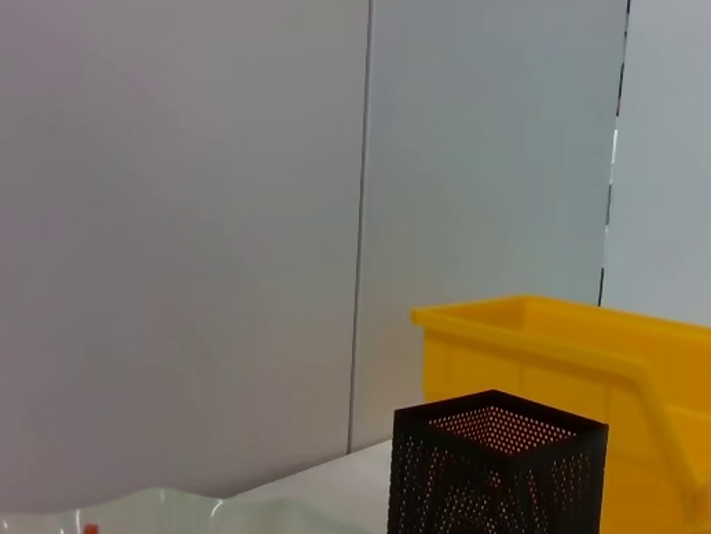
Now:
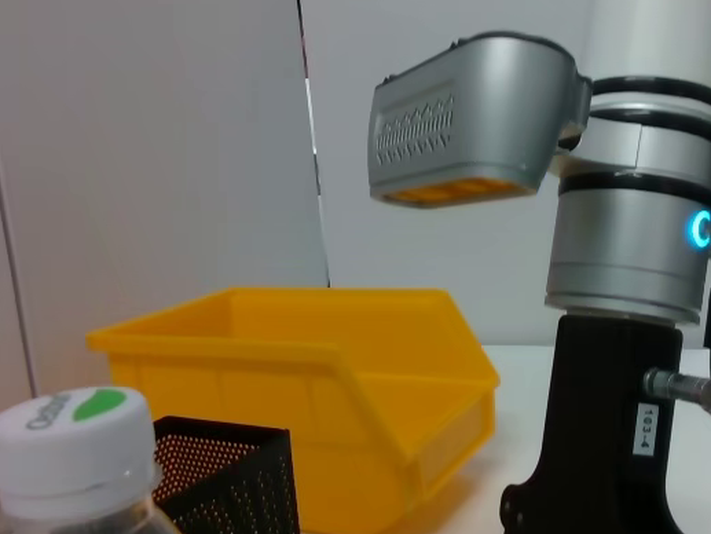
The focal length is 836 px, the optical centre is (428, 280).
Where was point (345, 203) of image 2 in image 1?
[631, 235]
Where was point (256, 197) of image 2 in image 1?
[553, 216]
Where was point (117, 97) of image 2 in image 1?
[462, 109]
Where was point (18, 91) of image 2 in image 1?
[391, 94]
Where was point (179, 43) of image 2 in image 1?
[518, 67]
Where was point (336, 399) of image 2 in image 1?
[633, 413]
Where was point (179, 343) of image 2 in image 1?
[492, 332]
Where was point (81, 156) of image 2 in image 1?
[425, 156]
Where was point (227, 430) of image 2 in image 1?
[548, 413]
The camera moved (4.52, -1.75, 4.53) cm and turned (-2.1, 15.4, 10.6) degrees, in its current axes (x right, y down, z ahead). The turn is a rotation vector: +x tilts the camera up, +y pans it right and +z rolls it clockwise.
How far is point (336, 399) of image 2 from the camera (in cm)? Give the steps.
Match in image 1: (633, 413)
Lens distortion: small
Without the rotation = (633, 413) rotated by (2.1, -15.4, -10.6) degrees = (422, 360)
Disparity in x = 422 − 336 = 86 px
Pixels from centre = 422 − 428 = -6 px
Depth = (focal length × move right − pixels from centre × move ahead) ÷ disparity = (836 × 4.52 − (-6) × 4.53) ÷ 86 = (3778.72 − (-27.18)) ÷ 86 = 3805.9 ÷ 86 = 44.3 cm
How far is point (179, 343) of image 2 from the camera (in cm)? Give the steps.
Match in image 1: (492, 332)
Lens distortion: small
Without the rotation = (492, 332) rotated by (2.1, -15.4, -10.6) degrees = (272, 310)
Disparity in x = 272 − 179 = 93 px
Pixels from centre = 272 − 428 = -156 px
Depth = (focal length × move right − pixels from centre × move ahead) ÷ disparity = (836 × 4.52 − (-156) × 4.53) ÷ 93 = (3778.72 − (-706.68)) ÷ 93 = 4485.4 ÷ 93 = 48.2 cm
